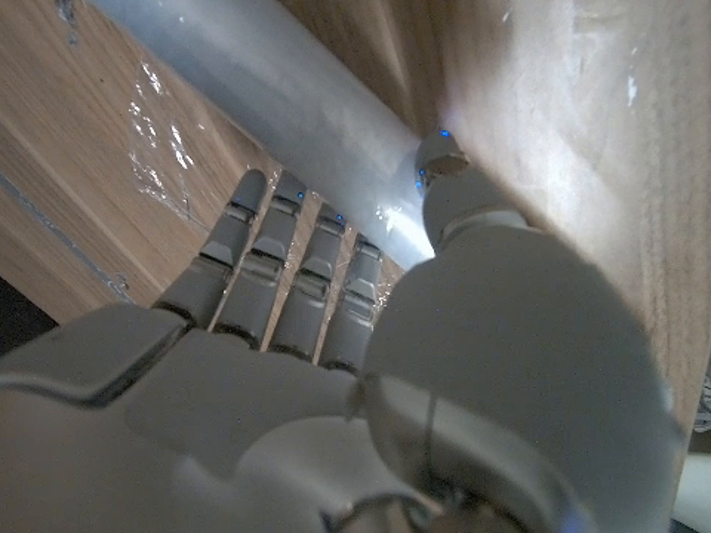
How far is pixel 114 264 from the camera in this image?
0.307 metres

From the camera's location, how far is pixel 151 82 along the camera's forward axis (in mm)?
174

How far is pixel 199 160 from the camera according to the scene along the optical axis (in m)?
0.199

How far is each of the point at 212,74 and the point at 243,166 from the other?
0.083 meters

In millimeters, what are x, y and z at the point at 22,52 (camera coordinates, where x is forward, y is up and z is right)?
(182, 121, -203)

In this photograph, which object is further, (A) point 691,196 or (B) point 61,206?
(B) point 61,206

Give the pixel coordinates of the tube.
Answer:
(283,99)

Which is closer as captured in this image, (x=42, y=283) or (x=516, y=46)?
(x=516, y=46)

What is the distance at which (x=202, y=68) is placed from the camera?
113 mm

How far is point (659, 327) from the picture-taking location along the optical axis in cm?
19.2

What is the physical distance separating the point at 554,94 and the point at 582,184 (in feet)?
0.132

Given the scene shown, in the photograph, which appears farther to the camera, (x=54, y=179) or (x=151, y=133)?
(x=54, y=179)

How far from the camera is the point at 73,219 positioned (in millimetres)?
279

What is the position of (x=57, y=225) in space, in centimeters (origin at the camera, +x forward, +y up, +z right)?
(29.3, 3.7, -29.5)

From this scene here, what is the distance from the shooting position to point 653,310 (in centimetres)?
18.6

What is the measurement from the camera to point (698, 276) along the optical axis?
0.169 meters

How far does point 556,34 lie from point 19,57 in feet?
0.940

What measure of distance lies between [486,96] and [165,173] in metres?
0.196
